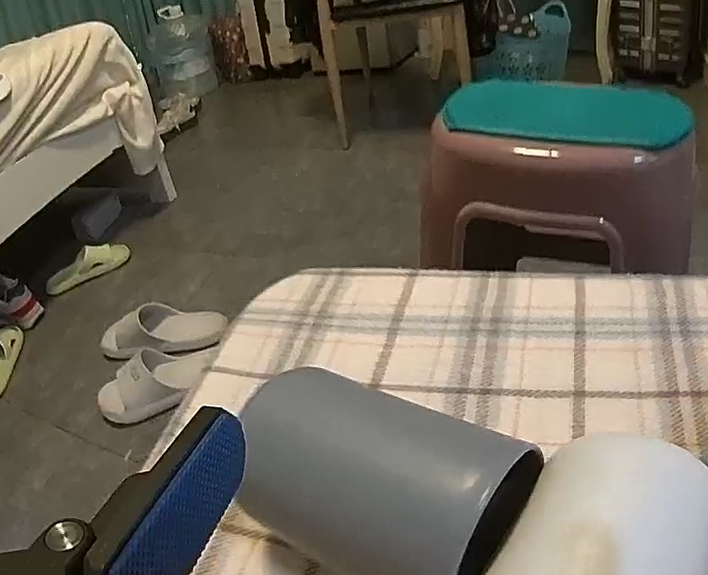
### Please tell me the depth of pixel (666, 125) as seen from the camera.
56.2 cm.

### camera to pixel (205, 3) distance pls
295.0 cm.

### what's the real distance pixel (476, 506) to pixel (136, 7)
379.3 cm.

